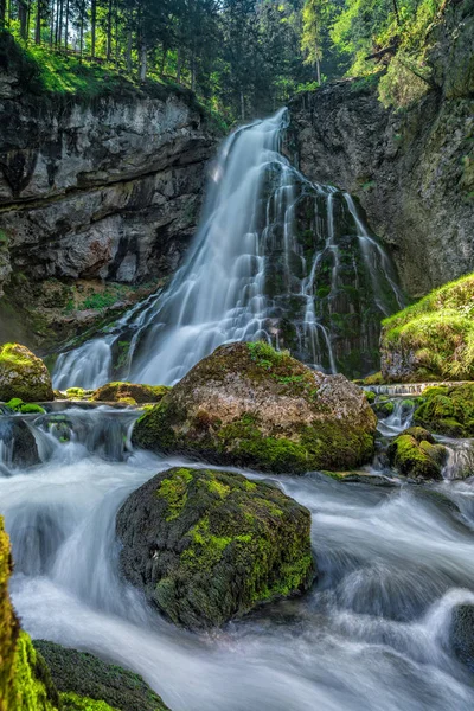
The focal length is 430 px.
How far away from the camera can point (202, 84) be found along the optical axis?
110 feet

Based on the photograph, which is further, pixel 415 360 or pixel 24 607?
pixel 415 360

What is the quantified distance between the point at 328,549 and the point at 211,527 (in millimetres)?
1465

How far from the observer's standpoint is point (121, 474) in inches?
235

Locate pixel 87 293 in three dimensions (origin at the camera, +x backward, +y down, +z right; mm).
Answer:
(-23500, -3392, -8172)

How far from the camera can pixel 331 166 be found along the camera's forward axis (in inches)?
1056

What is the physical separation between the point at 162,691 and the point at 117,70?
30.5 meters

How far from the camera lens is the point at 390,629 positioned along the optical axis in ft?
9.92

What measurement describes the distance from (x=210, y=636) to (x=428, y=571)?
2.06m

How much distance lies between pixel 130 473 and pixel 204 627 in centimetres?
346

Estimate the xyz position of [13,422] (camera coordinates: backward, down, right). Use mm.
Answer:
(-7059, 1096, -3658)

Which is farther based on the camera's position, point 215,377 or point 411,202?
point 411,202

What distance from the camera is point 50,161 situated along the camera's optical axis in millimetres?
21141

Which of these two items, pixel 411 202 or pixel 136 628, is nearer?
pixel 136 628

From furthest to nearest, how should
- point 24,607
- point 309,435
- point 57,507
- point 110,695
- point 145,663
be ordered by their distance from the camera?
point 309,435, point 57,507, point 24,607, point 145,663, point 110,695

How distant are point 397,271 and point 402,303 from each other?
8.63 feet

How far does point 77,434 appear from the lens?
7.50 metres

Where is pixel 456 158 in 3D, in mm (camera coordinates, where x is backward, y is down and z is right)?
(-18562, -8496, 9466)

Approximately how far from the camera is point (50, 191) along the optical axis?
21.4m

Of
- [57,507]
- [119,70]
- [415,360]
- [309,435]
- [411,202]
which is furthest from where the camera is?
[119,70]

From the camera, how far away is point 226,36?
3769cm

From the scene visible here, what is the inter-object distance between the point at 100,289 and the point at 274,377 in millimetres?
19550

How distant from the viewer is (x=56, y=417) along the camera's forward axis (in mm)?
7887
